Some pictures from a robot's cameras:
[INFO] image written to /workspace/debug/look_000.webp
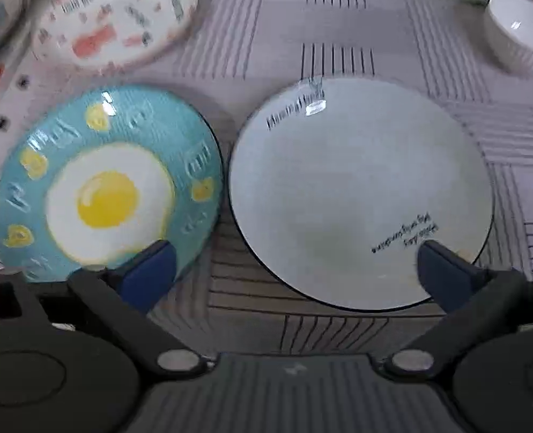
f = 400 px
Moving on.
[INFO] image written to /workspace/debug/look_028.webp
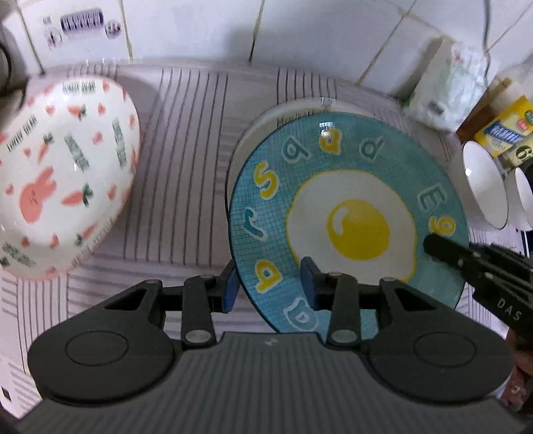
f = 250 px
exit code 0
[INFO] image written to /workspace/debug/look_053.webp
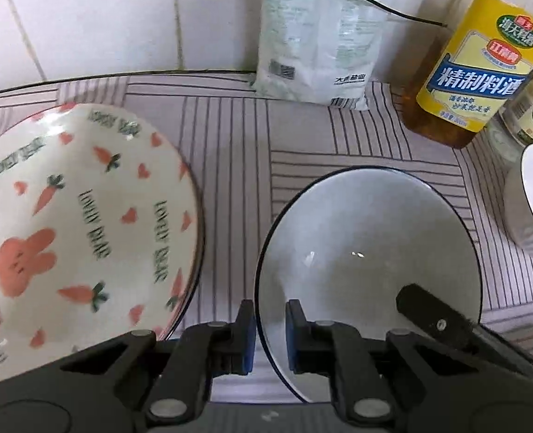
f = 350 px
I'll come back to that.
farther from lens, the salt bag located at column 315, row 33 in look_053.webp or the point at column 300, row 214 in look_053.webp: the salt bag located at column 315, row 33 in look_053.webp
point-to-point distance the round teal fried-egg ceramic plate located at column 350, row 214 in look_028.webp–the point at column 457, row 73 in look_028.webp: 243 millimeters
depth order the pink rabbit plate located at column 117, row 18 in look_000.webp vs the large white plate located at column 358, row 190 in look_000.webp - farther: the pink rabbit plate
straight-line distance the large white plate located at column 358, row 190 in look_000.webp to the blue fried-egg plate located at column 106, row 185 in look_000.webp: 209 millimeters
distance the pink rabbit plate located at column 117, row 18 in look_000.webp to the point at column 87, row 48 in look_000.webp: 56 millimeters
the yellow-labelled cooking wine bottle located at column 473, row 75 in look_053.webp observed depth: 224 millimeters
